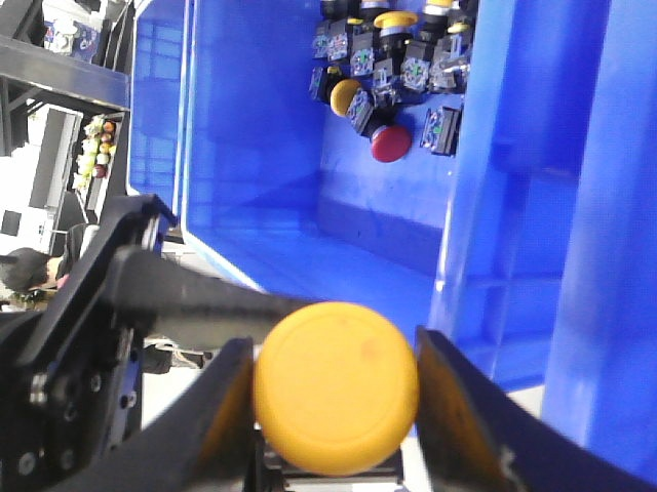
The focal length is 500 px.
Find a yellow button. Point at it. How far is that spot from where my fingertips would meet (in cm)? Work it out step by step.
Where the fingertips would meet: at (335, 371), depth ≈ 11.7 cm
Yellow button: at (337, 388), depth ≈ 9.8 cm
Forward = object depth - fingertip depth = 9.8 - 11.7 = -1.9 cm
Right of the fingertips ≈ 0.0 cm
Down from the fingertips ≈ -0.2 cm
Total distance = √(forward² + right² + down²) = √((-1.9)² + 0.0² + (-0.2)²) = 1.9 cm
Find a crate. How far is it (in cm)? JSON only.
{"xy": [256, 133], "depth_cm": 53.0}
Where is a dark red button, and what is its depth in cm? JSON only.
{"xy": [389, 145], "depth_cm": 42.9}
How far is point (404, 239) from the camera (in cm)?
43.8
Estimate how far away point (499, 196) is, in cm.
18.5
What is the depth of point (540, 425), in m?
0.08
